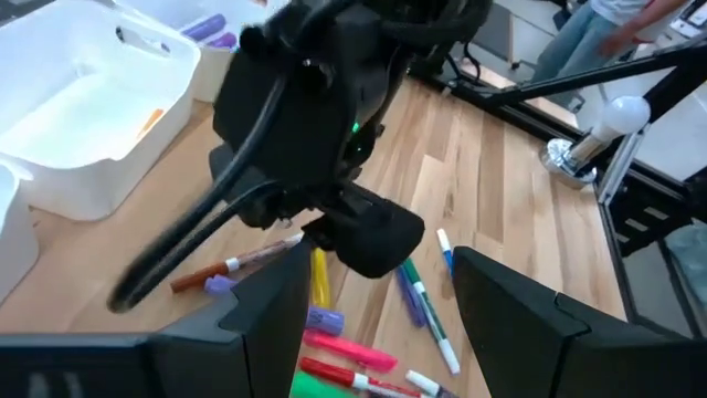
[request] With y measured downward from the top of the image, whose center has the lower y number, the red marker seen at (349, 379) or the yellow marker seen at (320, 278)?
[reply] the yellow marker
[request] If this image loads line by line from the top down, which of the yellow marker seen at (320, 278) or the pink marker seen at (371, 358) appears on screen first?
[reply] the yellow marker
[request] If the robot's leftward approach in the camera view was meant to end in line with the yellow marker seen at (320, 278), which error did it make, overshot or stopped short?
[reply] stopped short
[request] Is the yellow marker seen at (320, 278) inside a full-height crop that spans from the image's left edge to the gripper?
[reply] yes
